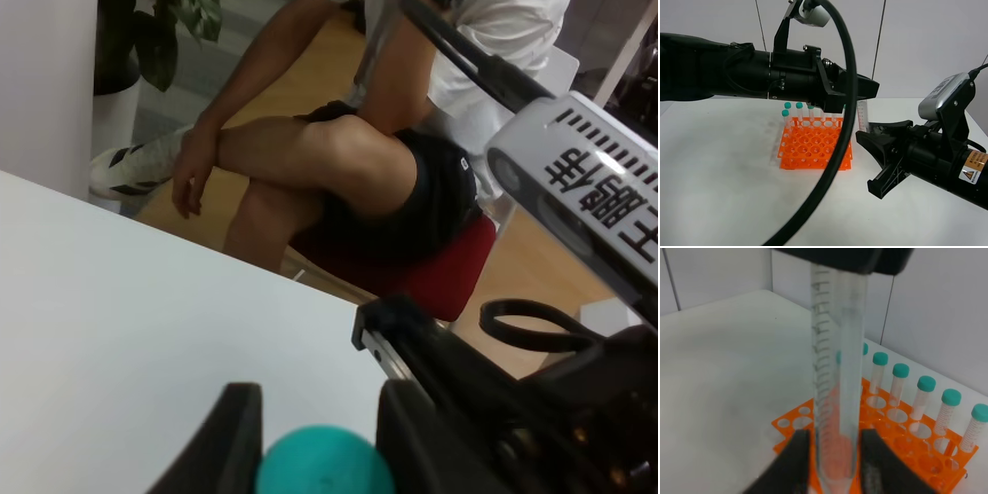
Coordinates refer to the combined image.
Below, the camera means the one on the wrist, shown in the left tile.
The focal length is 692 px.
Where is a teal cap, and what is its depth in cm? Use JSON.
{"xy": [323, 487], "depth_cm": 9.9}
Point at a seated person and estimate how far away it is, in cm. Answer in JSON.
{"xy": [386, 156], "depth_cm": 100.3}
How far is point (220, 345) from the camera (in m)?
0.574
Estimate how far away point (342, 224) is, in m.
1.164
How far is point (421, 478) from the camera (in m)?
0.090
